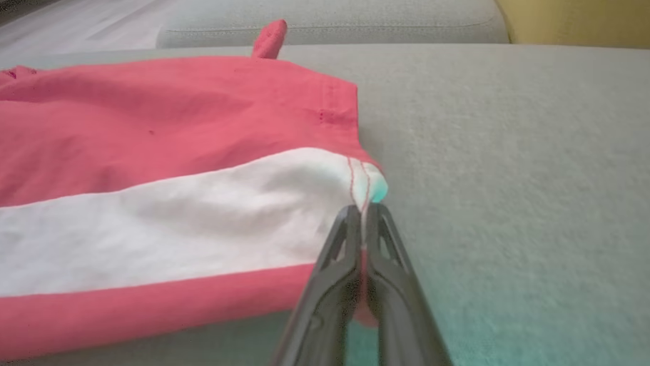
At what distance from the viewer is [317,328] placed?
6.7 cm

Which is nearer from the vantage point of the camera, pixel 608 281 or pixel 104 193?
pixel 608 281

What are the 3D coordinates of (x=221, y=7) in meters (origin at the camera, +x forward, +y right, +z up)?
(0.555, -0.157, 0.268)

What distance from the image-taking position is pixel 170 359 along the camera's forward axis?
0.400ft

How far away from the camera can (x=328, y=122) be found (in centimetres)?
16.7

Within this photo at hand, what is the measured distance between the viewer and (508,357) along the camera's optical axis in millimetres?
106

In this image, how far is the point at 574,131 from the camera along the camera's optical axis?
183mm

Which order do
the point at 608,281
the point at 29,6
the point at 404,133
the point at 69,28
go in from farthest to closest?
1. the point at 29,6
2. the point at 69,28
3. the point at 404,133
4. the point at 608,281

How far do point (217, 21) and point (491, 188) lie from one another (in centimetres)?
51.3

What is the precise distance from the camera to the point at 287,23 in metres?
0.516

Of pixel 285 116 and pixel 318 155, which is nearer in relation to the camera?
pixel 318 155

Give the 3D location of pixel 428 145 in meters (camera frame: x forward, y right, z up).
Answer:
(0.184, 0.055, 0.020)

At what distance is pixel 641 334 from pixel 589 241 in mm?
38

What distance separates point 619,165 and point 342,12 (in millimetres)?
435

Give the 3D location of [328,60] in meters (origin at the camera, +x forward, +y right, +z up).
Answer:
(0.291, 0.003, 0.101)

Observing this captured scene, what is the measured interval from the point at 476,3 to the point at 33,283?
1.911 feet

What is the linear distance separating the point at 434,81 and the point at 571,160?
108mm

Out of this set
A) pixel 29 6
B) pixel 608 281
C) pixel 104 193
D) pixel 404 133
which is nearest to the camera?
pixel 608 281

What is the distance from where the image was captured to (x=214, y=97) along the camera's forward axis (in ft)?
0.558

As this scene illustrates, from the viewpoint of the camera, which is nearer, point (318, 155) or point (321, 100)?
point (318, 155)

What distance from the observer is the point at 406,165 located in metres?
0.174

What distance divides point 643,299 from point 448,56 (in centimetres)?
22.2

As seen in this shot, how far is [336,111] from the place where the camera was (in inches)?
6.68
